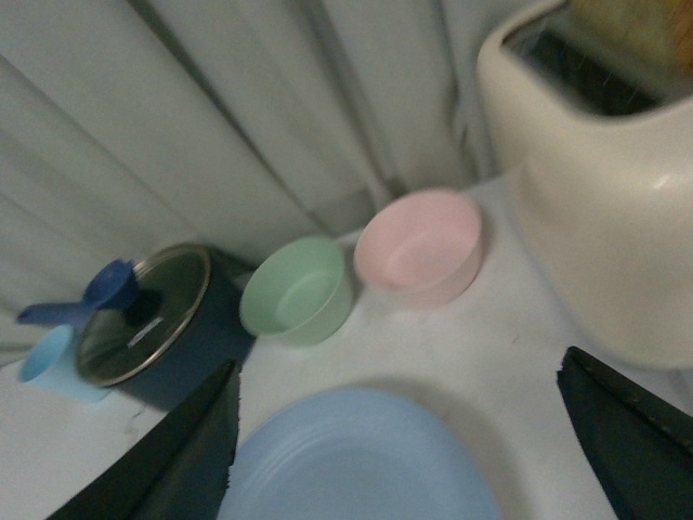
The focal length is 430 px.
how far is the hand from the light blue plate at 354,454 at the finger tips 23.8 cm.
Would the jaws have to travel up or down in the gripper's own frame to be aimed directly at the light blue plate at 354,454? Down.
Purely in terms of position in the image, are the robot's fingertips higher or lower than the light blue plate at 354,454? Higher.
